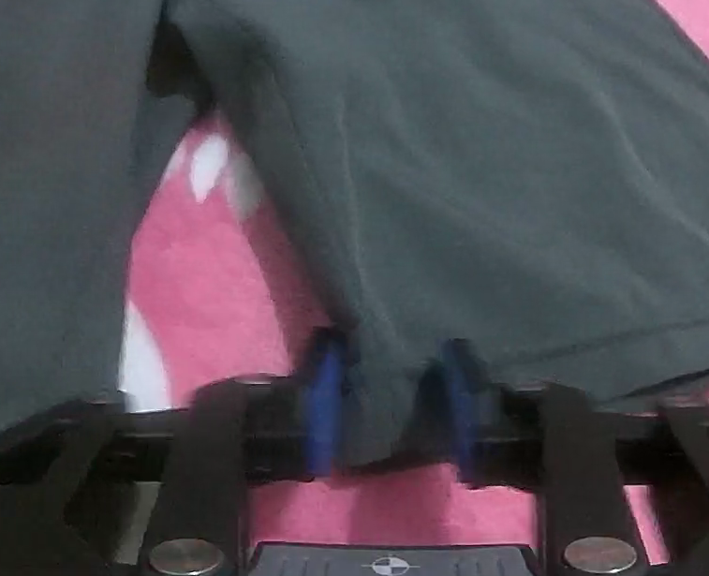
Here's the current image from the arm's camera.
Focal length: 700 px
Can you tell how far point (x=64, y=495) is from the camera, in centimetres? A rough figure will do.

7 centimetres

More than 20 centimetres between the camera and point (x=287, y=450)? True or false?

False

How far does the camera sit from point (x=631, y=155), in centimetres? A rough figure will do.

24 centimetres

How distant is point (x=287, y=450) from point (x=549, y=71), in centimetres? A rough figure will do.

20 centimetres

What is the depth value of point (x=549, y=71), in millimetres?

250 millimetres

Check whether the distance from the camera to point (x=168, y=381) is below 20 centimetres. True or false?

True

